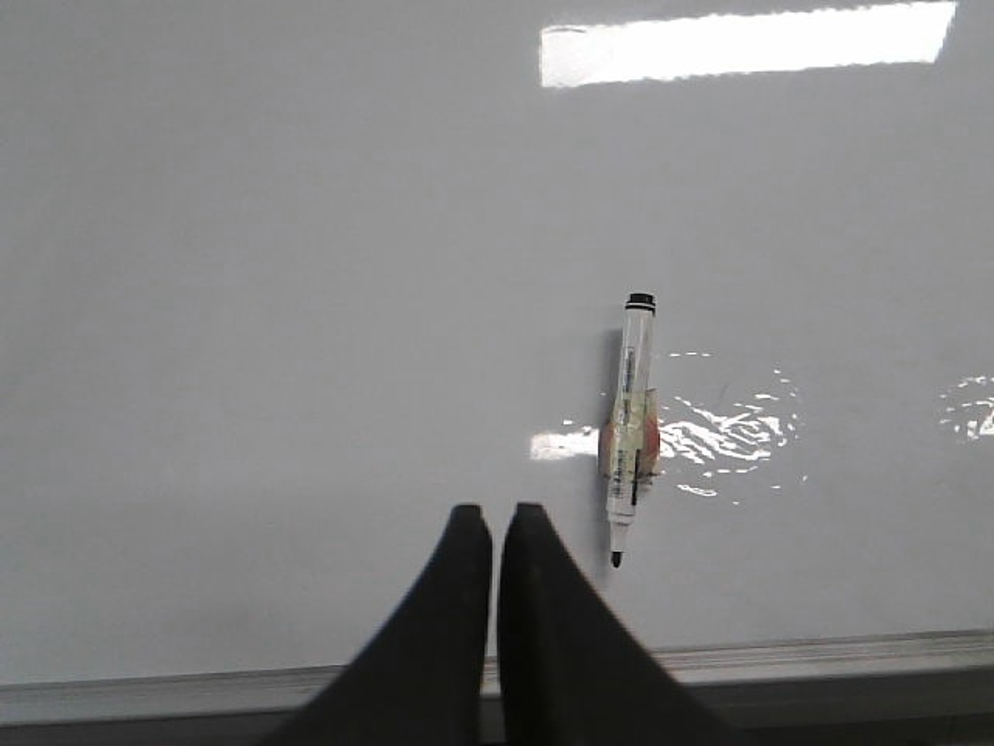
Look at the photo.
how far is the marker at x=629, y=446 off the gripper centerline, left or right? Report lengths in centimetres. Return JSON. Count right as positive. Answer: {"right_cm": 7.0}
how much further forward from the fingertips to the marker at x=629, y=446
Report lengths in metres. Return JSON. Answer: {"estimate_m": 0.244}
